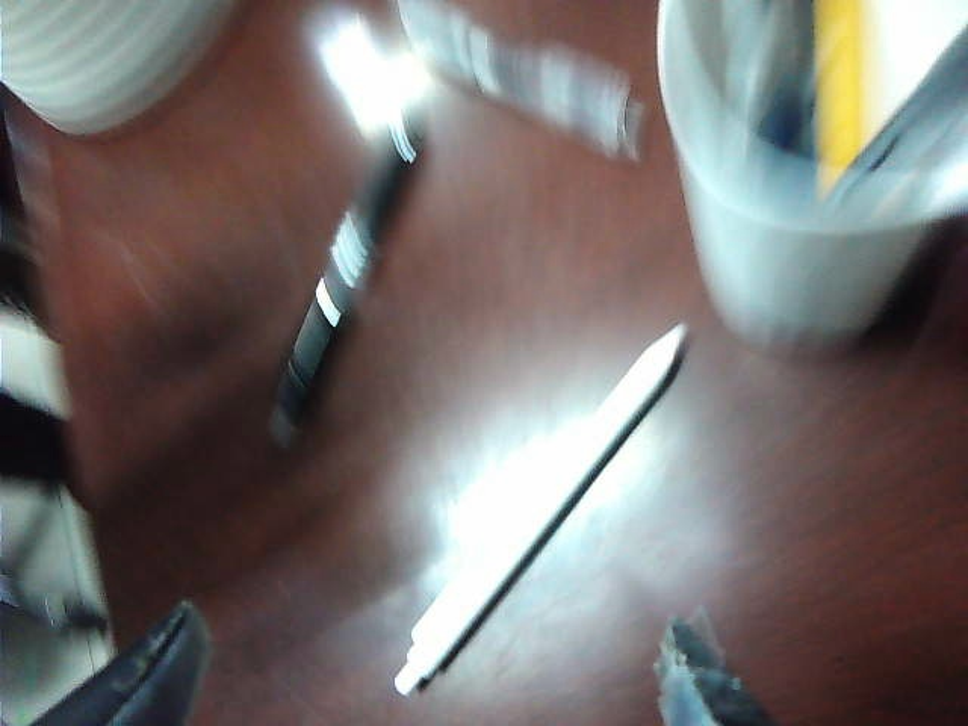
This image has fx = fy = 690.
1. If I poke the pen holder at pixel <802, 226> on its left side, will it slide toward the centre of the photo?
No.
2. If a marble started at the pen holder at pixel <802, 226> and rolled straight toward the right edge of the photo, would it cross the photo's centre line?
No.
